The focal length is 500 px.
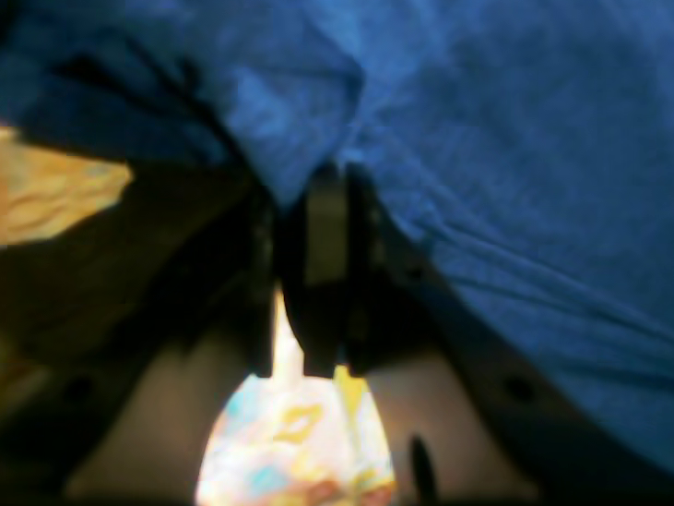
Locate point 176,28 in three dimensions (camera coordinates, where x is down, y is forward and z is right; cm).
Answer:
(-5.1, 10.9, -3.6)

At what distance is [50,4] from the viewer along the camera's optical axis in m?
0.099

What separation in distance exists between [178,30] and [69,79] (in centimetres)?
2.6

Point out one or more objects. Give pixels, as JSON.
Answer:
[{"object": "blue fabric", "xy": [589, 120]}]

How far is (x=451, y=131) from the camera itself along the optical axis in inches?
6.33

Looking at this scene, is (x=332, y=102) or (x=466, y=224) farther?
(x=466, y=224)

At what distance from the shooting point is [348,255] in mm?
97

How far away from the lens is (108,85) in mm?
108

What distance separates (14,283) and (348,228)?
80 millimetres

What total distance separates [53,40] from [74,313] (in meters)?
0.061

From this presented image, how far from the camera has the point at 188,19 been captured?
0.359 feet

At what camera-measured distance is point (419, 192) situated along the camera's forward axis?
160mm

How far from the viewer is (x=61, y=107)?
4.20 inches

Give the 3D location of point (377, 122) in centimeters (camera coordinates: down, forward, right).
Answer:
(-3.9, 14.8, 1.2)

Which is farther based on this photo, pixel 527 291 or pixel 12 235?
pixel 527 291

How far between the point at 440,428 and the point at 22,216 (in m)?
0.100

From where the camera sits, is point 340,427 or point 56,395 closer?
point 56,395

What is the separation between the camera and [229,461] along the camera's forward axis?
152 millimetres
